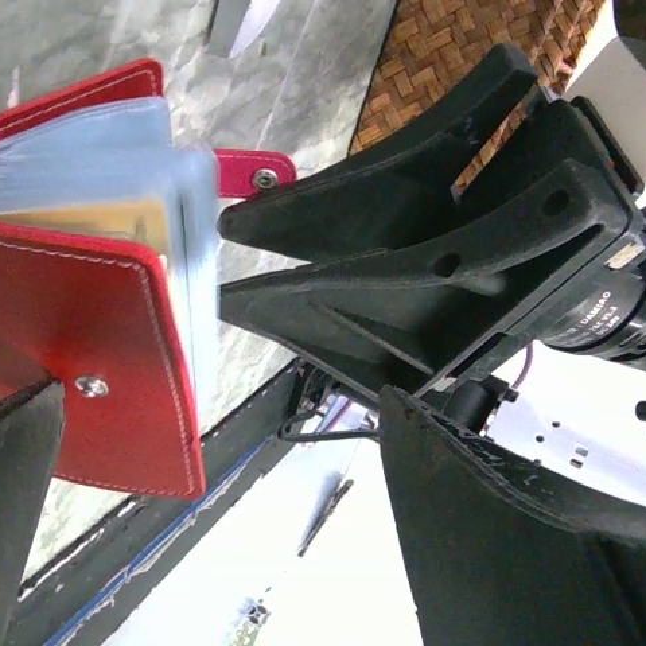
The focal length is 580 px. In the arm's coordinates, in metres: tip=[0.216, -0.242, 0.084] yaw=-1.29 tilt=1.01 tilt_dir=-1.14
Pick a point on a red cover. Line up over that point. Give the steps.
Red cover: pixel (51, 296)
Where the gripper would land: (18, 290)
Gap right in the image: about -0.018 m (measured parallel to the ground, though from here the point appears right of the landing spot)
Gap up in the image: about 0.032 m
Image right, in the arm's axes = (cos(yaw), sin(yaw)) = (cos(-1.29), sin(-1.29)) = (0.277, -0.961)
Image up, in the arm's axes = (-sin(yaw), cos(yaw)) = (0.961, 0.277)
Move = gap right * image right + gap up * image up = -0.018 * (0.277, -0.961) + 0.032 * (0.961, 0.277) = (0.026, 0.026) m
Goal = tip + move = (0.216, -0.242) + (0.026, 0.026) = (0.242, -0.216) m
Distance to move = sqrt(0.026^2 + 0.026^2) = 0.037 m
Lined up already (within 0.02 m)? 0.037 >= 0.02, so no
